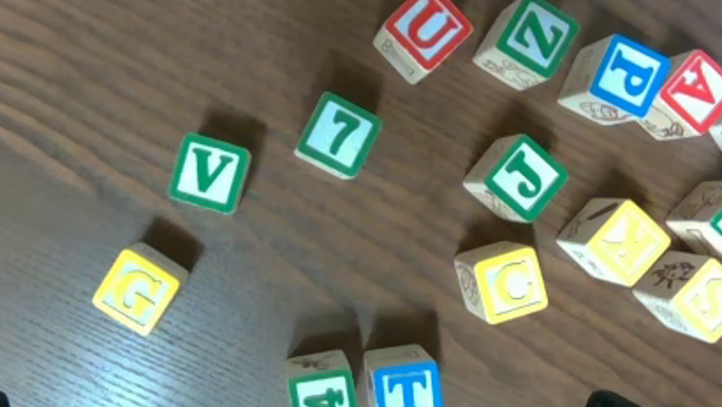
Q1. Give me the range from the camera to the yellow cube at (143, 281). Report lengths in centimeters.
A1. Close to 25.6 centimeters.

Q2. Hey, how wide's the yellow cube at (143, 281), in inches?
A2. The yellow cube at (143, 281): about 1.2 inches.

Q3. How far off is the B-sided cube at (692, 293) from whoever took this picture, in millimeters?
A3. 264 millimeters or so.

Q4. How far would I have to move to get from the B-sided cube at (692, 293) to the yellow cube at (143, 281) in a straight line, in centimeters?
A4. I get 25.4 centimeters.

